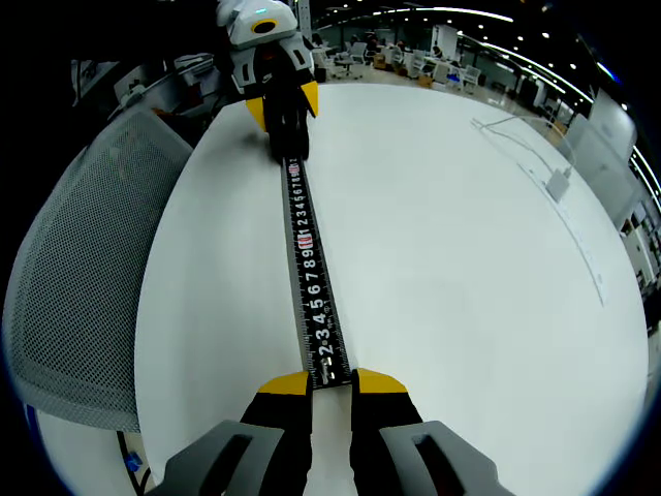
Identify the one closer to the camera: the blade located at (313, 296) or the case located at (284, 129). Answer: blade
Of the spot at pixel (302, 338) and the spot at pixel (178, 178), is the latter farther from the camera? Answer: yep
For this image, determine the depth of the spot at pixel (174, 354). Use centimeters. Answer: 12.5
Depth estimate for the spot at pixel (444, 121), please. Use centimeters. Answer: 29.7
What's the camera-distance offset of the spot at pixel (437, 205) beyond the spot at pixel (328, 425), in centimeters? Answer: 8.6
Does the spot at pixel (302, 188) fall at a range of less than 40 cm from the camera? Answer: yep
